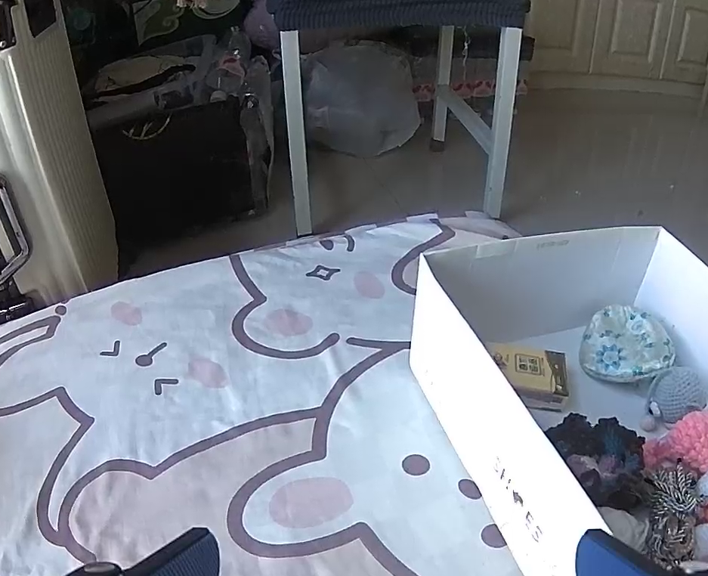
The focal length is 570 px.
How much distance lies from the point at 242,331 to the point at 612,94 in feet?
5.663

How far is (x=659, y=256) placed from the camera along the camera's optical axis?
1.651 feet

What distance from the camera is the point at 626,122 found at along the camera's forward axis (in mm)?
1535

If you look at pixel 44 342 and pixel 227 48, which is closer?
pixel 44 342

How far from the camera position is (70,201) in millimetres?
631

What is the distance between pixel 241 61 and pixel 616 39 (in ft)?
4.355

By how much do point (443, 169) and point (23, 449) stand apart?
1.006m

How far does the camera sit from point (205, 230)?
3.401 feet

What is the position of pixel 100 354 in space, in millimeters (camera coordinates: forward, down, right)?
(538, 58, -263)

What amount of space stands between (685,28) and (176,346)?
210.4 cm

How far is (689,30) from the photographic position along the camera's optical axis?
1.703 metres

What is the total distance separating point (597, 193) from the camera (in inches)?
45.18

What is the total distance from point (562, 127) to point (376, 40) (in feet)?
1.829

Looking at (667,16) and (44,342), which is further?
(667,16)

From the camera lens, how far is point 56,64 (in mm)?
642

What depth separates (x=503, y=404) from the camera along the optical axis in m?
0.327

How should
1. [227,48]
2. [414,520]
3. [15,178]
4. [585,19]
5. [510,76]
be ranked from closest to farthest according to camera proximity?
[414,520] < [15,178] < [510,76] < [227,48] < [585,19]

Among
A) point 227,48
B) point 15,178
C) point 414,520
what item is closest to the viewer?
point 414,520

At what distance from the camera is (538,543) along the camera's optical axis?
12.14 inches

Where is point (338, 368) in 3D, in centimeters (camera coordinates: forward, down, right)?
(50.7, 7.3, -1.4)

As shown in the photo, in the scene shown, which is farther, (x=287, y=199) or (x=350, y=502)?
(x=287, y=199)

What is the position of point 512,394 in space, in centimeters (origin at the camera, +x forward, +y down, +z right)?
(31.5, 6.0, 9.2)

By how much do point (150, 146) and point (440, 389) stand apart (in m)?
0.726
